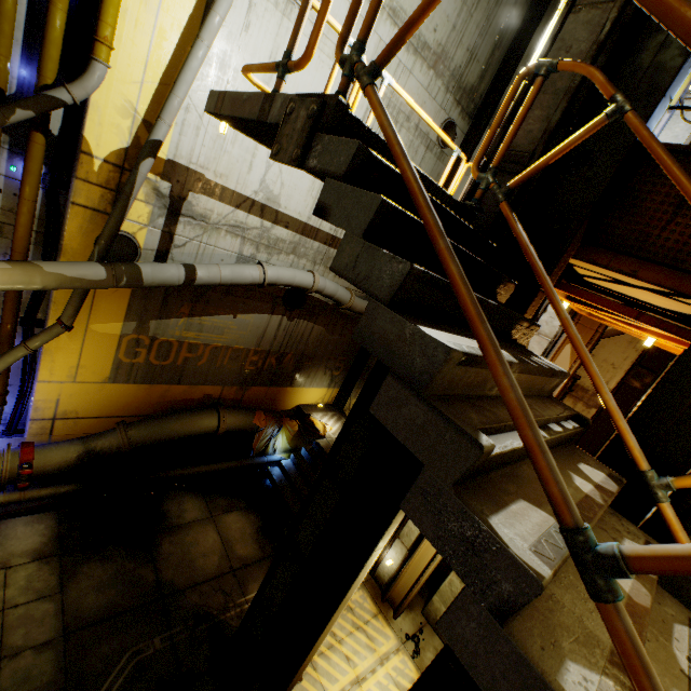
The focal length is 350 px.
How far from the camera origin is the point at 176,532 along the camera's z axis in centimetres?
802

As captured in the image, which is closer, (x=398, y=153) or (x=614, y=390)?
(x=398, y=153)

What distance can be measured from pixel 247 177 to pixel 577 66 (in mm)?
6877

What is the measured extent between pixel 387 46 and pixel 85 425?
407 inches

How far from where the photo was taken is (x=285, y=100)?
2.62 meters

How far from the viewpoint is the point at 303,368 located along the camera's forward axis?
12414 millimetres

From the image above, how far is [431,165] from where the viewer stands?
11156 millimetres

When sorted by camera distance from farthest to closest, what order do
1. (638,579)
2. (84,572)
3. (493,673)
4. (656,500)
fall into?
1. (84,572)
2. (656,500)
3. (638,579)
4. (493,673)

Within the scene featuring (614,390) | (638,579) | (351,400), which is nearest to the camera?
(638,579)

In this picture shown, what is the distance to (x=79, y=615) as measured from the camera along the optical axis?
600 cm

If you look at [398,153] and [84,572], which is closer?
[398,153]

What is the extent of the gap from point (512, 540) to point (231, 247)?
28.8ft

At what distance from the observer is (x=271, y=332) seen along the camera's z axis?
10742 mm

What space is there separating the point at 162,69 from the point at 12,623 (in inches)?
384

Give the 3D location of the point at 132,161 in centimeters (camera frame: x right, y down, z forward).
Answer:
(-414, -358, 671)

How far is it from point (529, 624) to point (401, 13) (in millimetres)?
11382

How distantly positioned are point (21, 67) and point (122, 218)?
253 cm

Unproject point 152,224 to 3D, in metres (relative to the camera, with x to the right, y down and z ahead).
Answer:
(-4.15, -2.61, 7.44)

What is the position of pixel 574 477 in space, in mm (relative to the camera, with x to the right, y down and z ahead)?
(1402, 808, 2111)

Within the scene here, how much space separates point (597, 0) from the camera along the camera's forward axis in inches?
128

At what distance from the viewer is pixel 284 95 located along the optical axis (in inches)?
104

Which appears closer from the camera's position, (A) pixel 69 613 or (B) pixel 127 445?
(A) pixel 69 613

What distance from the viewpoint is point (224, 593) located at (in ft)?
24.0
